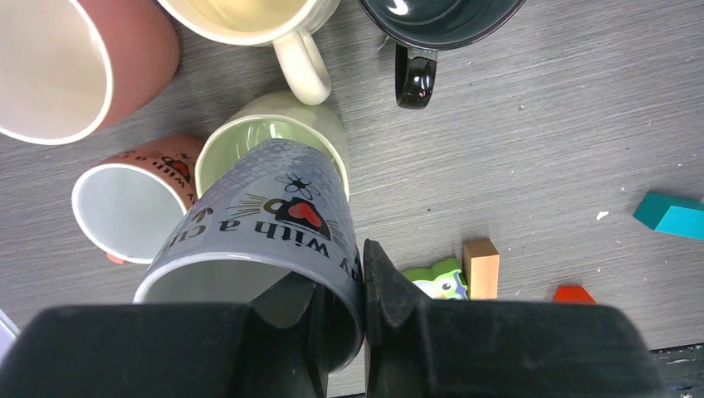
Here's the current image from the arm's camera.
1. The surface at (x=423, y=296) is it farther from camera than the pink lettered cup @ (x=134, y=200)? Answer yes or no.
no
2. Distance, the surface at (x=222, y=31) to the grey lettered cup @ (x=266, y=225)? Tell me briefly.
I get 4.7 inches.
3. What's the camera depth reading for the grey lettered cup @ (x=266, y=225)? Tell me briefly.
It's 3.9 inches away.
